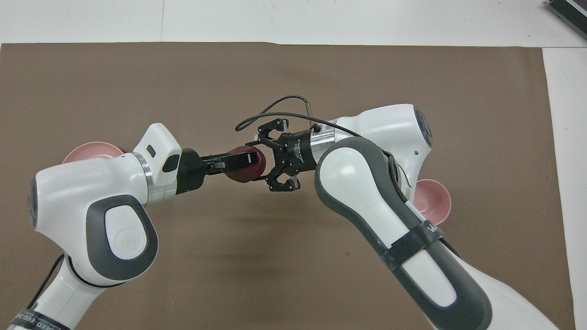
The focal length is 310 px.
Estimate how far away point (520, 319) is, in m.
0.315
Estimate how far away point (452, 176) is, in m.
0.884
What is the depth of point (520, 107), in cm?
90.8
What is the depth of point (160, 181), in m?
0.472
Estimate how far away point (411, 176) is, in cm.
45.5
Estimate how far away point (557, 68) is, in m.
0.928
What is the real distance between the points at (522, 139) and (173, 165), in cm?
93.4
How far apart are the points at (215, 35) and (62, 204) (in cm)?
69.8
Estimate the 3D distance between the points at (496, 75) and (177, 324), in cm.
113.5
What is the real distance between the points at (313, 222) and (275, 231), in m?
0.108
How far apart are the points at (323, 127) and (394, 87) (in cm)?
49.1
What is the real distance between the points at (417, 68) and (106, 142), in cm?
91.4
